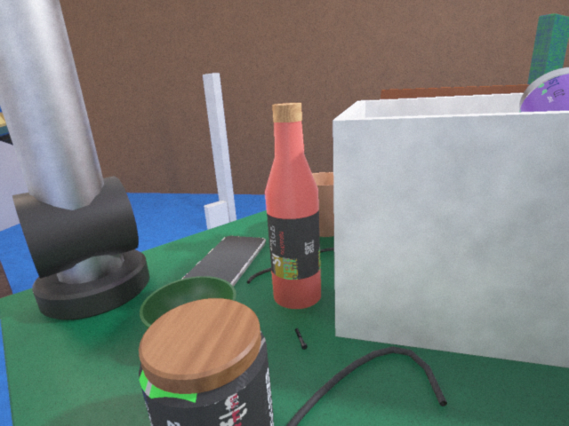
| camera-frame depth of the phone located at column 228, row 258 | 52.6 centimetres |
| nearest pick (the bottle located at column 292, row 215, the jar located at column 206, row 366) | the jar |
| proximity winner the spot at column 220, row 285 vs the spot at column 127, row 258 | the spot at column 220, row 285 |
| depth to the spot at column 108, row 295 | 42.3 centimetres |
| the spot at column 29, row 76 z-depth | 34.9 centimetres |
